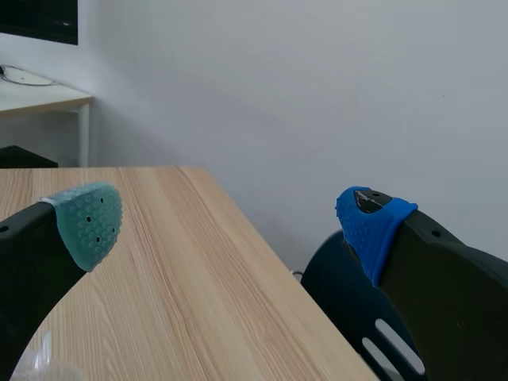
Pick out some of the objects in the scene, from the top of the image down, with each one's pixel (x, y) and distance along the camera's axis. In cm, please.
white desk: [15, 99], 100.8 cm
dark blue chair: [335, 279], 62.9 cm

